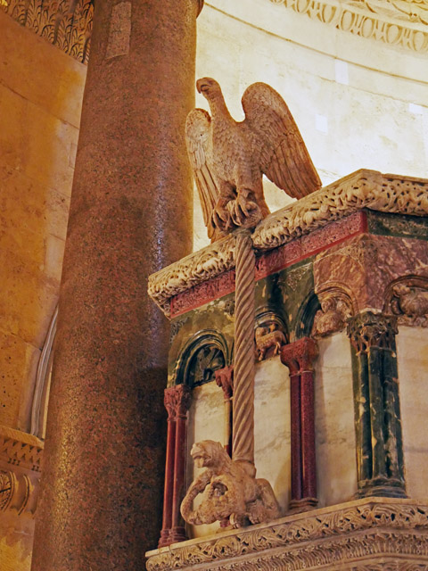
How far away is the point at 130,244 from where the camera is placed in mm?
5145

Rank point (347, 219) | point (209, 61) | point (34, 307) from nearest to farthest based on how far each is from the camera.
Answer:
point (347, 219)
point (34, 307)
point (209, 61)

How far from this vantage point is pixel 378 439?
3.37m

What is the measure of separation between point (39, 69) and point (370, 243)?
12.9 feet

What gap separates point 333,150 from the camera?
312 inches

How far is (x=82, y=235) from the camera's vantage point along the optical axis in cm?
527

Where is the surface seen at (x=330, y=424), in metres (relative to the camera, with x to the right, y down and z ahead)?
(0.44, 0.53, 3.62)

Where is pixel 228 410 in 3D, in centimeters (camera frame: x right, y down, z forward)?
(6, 54, 411)

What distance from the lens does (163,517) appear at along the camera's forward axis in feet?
14.0

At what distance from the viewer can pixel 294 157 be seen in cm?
456

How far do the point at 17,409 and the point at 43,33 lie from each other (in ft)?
9.13

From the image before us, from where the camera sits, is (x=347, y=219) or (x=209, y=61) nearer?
(x=347, y=219)

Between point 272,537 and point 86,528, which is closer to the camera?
point 272,537

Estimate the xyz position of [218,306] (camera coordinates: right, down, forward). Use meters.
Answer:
(0.02, 0.10, 4.37)

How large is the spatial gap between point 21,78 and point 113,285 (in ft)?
7.85

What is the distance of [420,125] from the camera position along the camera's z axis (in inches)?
329

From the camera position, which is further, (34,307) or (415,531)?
(34,307)

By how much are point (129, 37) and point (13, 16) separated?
1425mm

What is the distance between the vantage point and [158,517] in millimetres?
4598

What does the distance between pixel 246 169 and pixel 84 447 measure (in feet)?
5.11

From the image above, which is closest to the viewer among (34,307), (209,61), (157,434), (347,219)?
(347,219)

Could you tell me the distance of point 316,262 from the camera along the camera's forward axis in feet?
12.8

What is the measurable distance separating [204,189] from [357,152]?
3.64 metres
